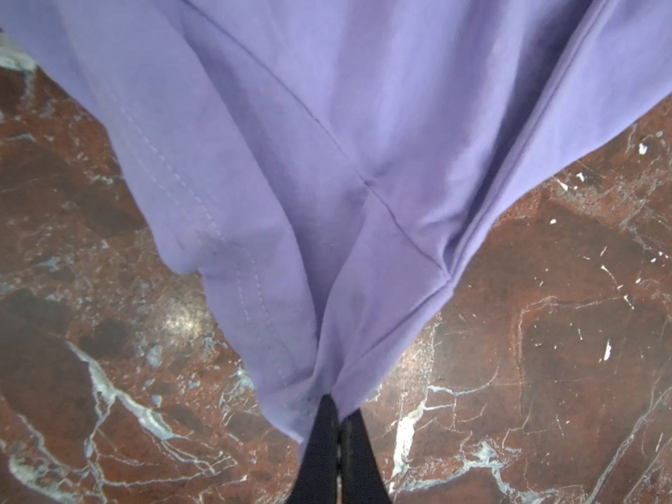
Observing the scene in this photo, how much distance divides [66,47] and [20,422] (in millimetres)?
128

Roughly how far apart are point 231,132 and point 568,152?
15.5 centimetres

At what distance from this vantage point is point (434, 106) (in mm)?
118

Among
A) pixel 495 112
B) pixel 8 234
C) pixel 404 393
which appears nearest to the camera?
pixel 8 234

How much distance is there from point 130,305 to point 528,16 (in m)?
0.196

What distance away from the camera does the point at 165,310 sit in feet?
0.371

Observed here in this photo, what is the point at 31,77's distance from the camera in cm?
9.1

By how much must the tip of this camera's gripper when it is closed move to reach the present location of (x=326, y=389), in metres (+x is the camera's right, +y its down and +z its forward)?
(-0.004, -0.003, 0.010)

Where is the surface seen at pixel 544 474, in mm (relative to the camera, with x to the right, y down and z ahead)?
(137, 137, 184)

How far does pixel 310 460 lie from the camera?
0.220 feet

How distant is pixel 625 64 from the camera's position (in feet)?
0.434

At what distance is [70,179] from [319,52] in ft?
0.319

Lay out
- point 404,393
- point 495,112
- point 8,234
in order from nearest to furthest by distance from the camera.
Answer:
1. point 8,234
2. point 495,112
3. point 404,393

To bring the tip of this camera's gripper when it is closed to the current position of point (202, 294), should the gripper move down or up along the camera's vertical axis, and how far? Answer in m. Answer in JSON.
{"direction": "up", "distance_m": 0.034}

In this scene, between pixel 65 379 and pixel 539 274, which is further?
pixel 539 274

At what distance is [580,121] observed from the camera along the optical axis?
0.134 m

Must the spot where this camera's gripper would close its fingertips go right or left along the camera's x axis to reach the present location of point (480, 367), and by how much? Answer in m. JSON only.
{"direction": "right", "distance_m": 0.079}

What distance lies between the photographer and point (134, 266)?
4.23 inches

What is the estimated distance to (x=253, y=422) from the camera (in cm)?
13.1

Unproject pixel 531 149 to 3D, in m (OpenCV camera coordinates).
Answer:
(0.089, -0.044, 0.127)

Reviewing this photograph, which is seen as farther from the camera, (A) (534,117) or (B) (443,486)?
(B) (443,486)

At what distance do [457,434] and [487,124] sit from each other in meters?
0.154

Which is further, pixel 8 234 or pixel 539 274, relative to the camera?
pixel 539 274

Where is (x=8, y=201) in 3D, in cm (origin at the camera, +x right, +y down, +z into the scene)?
(-11.0, -1.6, 9.6)

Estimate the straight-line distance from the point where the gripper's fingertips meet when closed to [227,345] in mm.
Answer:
55

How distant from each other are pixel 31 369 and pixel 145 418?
43 mm

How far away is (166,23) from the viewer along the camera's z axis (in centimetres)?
9.2
